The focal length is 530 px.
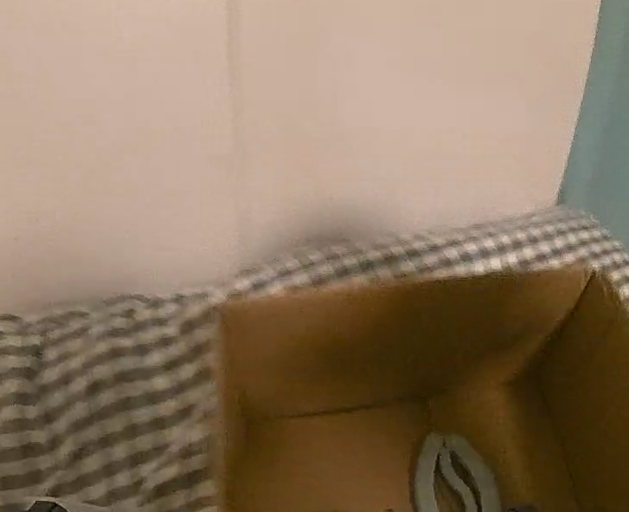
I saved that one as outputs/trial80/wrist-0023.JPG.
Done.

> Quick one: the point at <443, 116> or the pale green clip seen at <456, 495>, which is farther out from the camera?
The point at <443, 116>.
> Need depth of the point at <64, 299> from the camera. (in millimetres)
388 mm.
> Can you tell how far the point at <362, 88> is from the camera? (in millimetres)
384 mm.
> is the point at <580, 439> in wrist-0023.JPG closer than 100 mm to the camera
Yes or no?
No.
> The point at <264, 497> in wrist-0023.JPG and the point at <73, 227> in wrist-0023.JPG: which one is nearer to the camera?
The point at <264, 497> in wrist-0023.JPG.
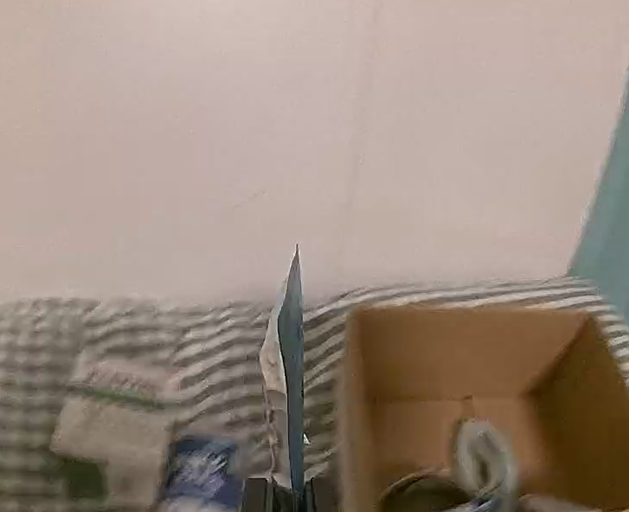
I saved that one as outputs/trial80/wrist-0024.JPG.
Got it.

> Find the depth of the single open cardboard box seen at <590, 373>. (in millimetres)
400 mm.
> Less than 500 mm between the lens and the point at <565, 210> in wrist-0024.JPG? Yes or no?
No.
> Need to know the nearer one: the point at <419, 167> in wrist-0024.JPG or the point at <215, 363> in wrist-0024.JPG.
The point at <215, 363> in wrist-0024.JPG.
